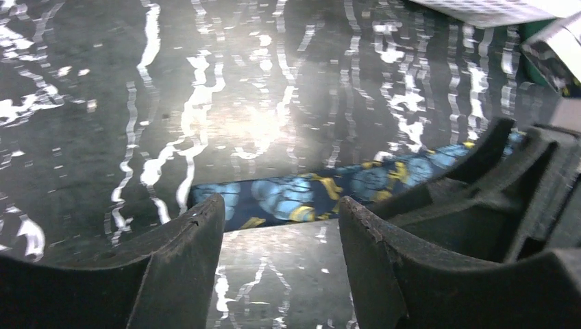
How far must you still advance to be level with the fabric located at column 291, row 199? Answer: I'd say 60 mm.
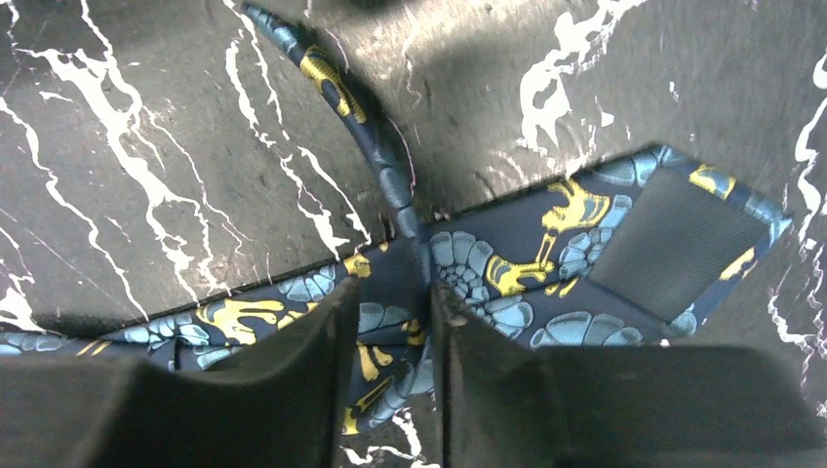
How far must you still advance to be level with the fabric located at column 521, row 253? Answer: I'd say 15 mm.
